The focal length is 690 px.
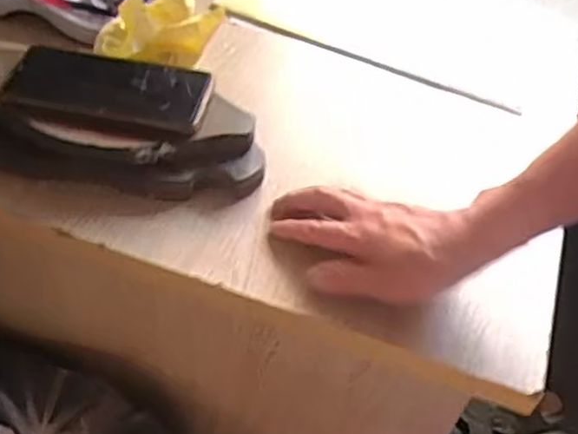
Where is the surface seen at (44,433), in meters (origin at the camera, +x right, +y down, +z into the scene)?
(-0.235, 0.208, 0.659)

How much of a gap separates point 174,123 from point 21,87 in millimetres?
133

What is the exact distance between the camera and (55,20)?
72.3cm

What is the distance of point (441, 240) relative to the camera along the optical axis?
0.476 metres

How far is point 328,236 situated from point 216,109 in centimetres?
14.3

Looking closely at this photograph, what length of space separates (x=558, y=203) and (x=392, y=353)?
0.503 feet

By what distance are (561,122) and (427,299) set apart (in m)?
0.631

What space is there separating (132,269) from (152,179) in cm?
7.6

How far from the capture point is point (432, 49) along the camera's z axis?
2.896ft

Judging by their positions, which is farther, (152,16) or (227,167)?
(152,16)

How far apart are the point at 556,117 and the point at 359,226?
622mm

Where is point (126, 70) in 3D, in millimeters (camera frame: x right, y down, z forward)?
(-139, -125, 593)

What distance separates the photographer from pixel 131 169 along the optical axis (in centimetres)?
55.4

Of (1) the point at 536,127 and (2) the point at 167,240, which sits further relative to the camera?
(1) the point at 536,127

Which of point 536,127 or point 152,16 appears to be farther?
point 536,127

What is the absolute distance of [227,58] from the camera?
71.0cm

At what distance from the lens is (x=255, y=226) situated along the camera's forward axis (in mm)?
552

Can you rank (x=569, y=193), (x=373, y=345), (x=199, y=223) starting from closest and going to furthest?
(x=569, y=193) < (x=373, y=345) < (x=199, y=223)

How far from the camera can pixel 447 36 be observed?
2.858 ft

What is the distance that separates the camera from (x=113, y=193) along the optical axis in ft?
1.862

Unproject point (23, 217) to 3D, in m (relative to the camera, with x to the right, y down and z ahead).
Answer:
(-0.210, 0.000, 0.546)

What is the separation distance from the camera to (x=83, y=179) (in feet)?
1.851

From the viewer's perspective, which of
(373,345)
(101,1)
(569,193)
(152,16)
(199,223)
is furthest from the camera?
(101,1)
